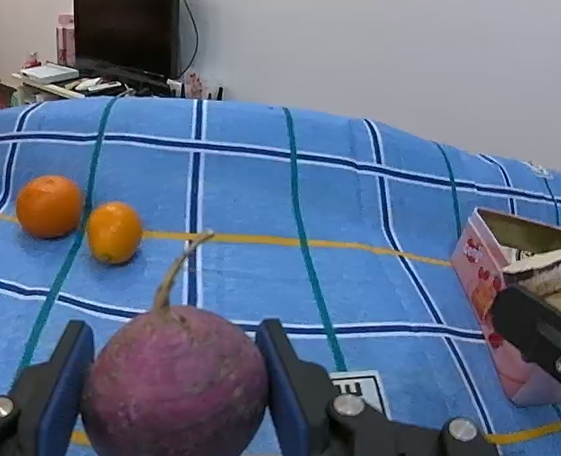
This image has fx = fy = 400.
Question: Which one's nearer, the spot at x=333, y=403 or the spot at x=429, y=315? Tell me briefly.
Answer: It looks like the spot at x=333, y=403 is nearer.

Question: Which one's nearer, the spot at x=348, y=216 or the spot at x=88, y=58? Tell me briefly.
Answer: It looks like the spot at x=348, y=216 is nearer.

Question: Which one's nearer, the spot at x=63, y=30 or the spot at x=152, y=228? Tell me briefly.
Answer: It looks like the spot at x=152, y=228 is nearer.

Question: Can you tell how far the spot at x=147, y=142 is from the camera? Tell me briefly.
Answer: Its depth is about 299mm.

